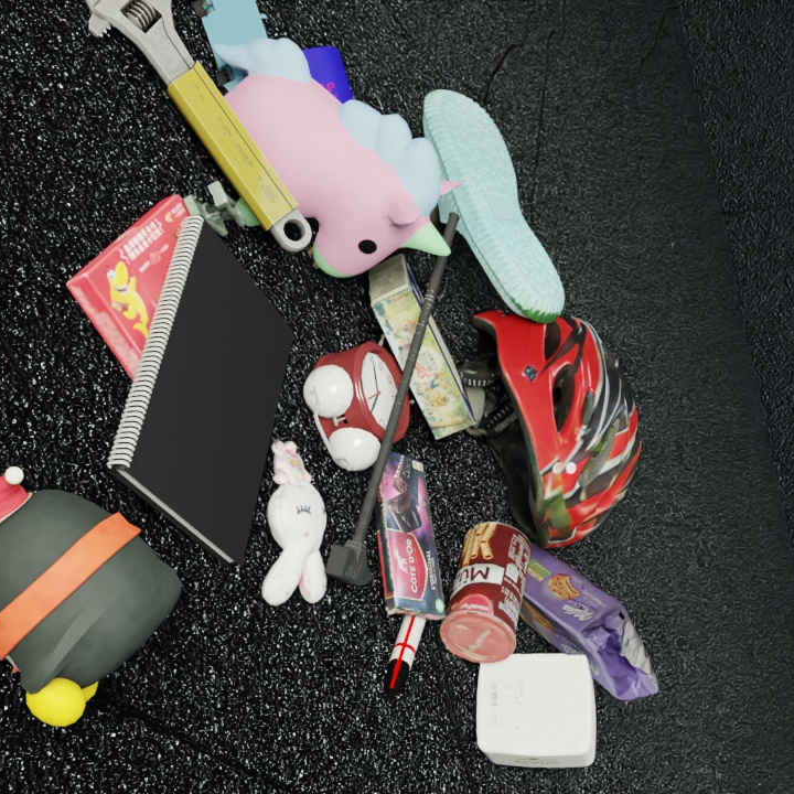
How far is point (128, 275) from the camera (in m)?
0.706
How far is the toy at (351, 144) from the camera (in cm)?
80.9
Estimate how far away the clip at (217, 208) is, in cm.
77.3
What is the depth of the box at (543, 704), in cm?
98.9
